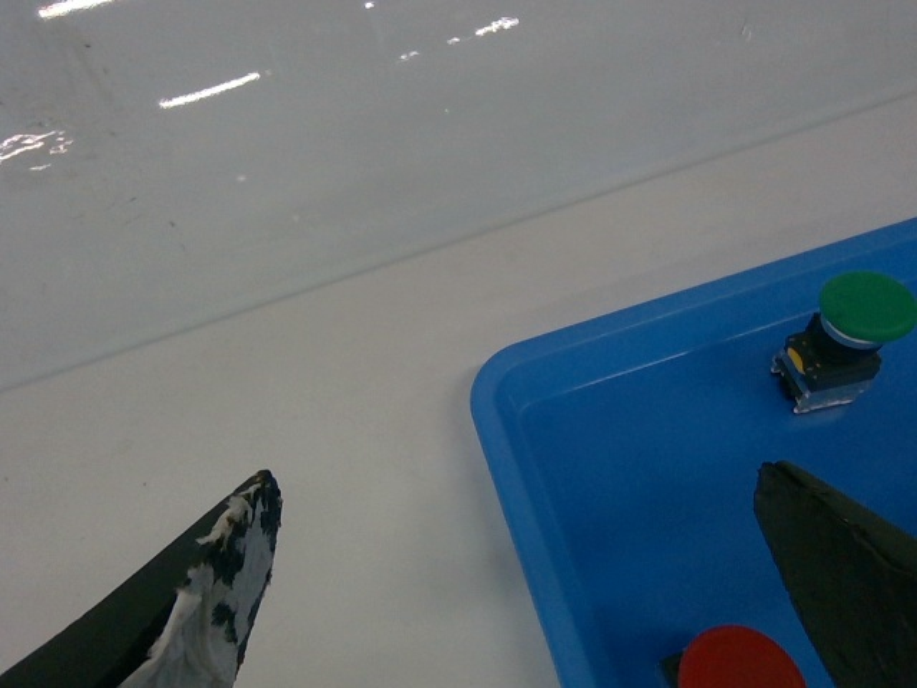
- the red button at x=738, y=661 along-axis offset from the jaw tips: 3 cm
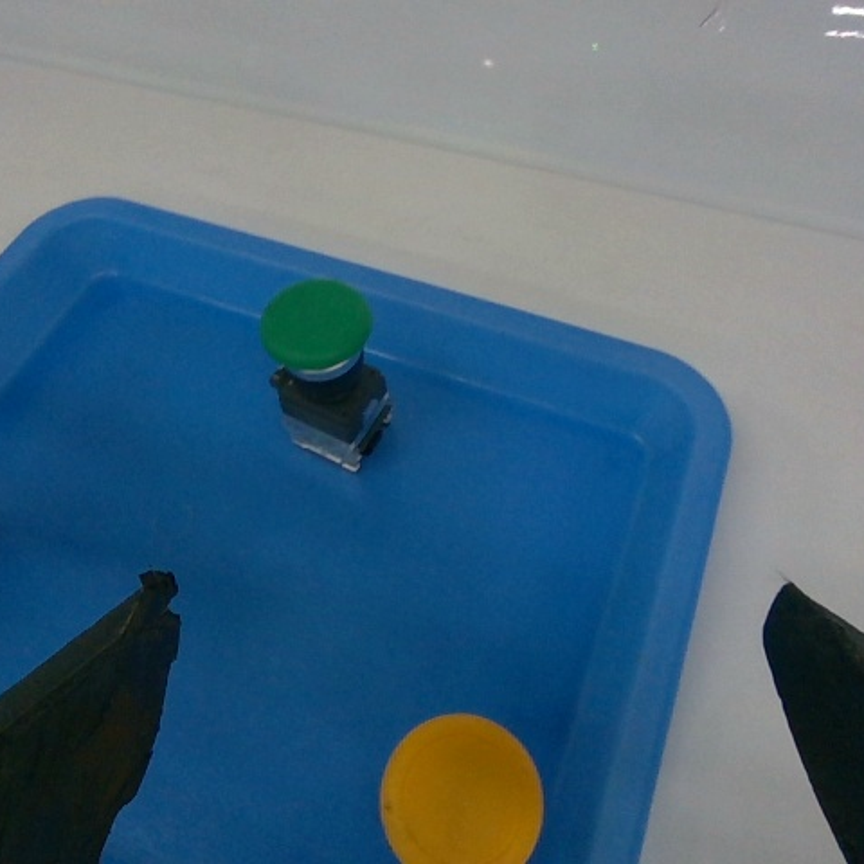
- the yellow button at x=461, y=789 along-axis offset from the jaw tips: 3 cm
